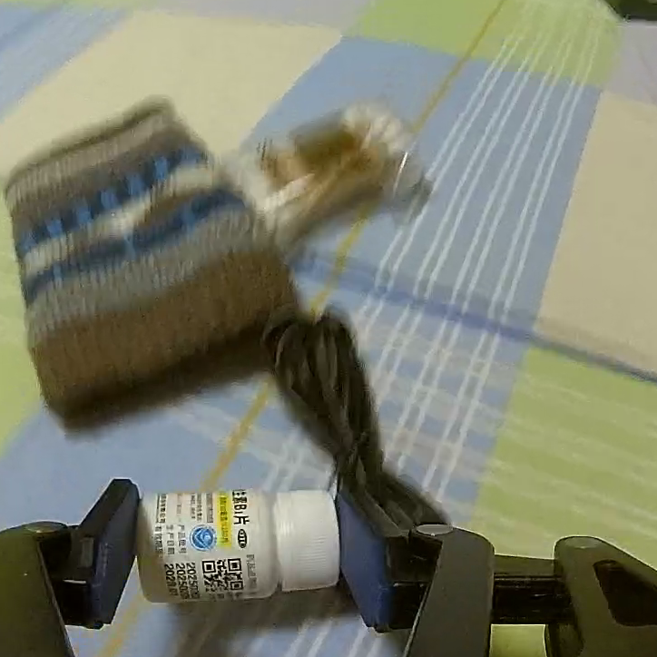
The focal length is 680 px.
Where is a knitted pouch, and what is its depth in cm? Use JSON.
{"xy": [145, 263], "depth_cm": 22.6}
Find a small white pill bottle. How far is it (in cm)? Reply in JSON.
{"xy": [205, 546], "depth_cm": 13.3}
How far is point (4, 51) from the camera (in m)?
0.403
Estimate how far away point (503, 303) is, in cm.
22.6
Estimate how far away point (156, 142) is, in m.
0.267
